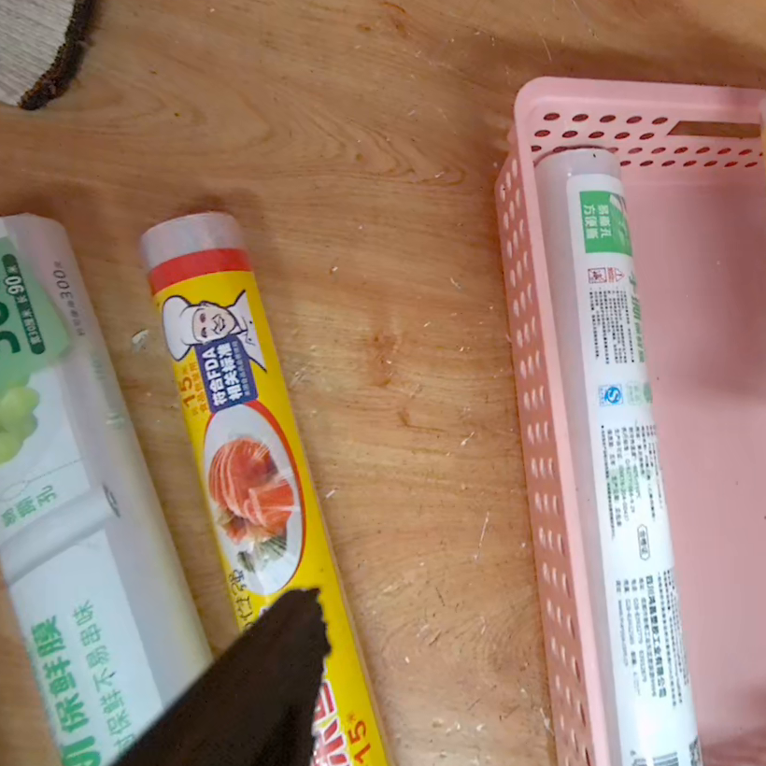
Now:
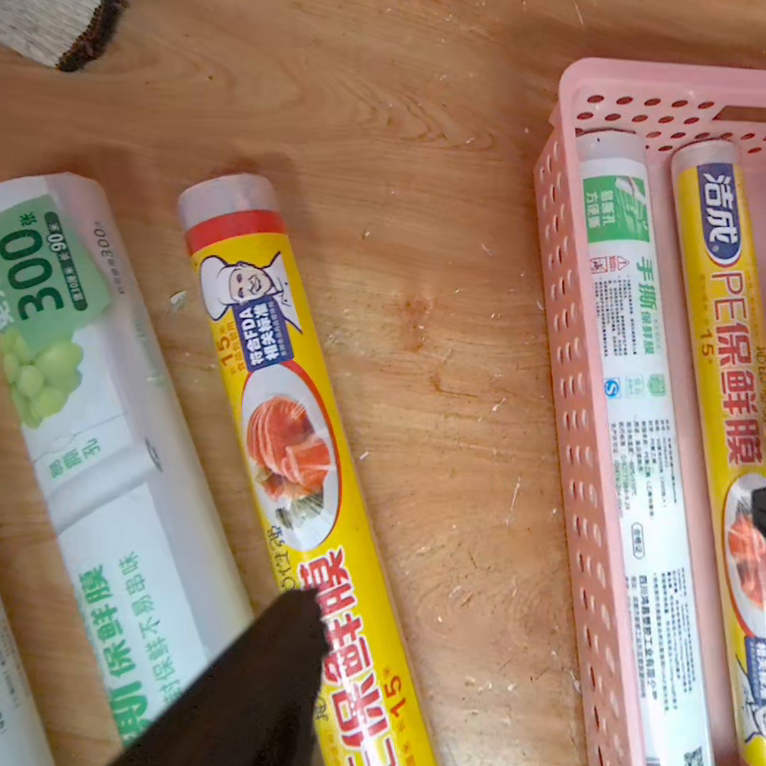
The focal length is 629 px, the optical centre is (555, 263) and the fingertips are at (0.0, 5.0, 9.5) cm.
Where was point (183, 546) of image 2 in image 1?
[140, 594]
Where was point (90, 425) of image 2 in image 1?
[45, 471]
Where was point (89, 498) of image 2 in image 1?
[43, 547]
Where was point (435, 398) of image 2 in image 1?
[403, 433]
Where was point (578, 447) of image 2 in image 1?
[540, 489]
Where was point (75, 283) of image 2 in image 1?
[32, 326]
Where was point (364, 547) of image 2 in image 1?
[328, 588]
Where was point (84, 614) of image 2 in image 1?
[36, 667]
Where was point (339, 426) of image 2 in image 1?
[304, 465]
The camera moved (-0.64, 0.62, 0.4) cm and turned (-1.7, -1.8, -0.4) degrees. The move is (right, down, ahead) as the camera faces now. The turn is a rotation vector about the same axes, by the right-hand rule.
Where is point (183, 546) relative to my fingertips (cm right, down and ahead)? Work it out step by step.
Same point in image 1: (140, 594)
Lens distortion: small, but non-square pixels can throw off triangulation
Depth by eye ≈ 22.6 cm
Right of the camera ≈ -13.4 cm
Down from the camera ≈ 9.6 cm
Offset = (right, down, depth) − fingertips = (-13.4, 9.6, 22.6) − (0.0, 5.0, 9.5) = (-13.4, 4.6, 13.1) cm
Between the fingers? no
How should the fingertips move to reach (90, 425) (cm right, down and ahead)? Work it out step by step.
Same point in image 1: (45, 471)
Lens distortion: small, but non-square pixels can throw off triangulation
Depth by eye ≈ 22.3 cm
Right of the camera ≈ -16.6 cm
Down from the camera ≈ 5.4 cm
Offset = (right, down, depth) − fingertips = (-16.6, 5.4, 22.3) − (0.0, 5.0, 9.5) = (-16.6, 0.4, 12.8) cm
Between the fingers? no
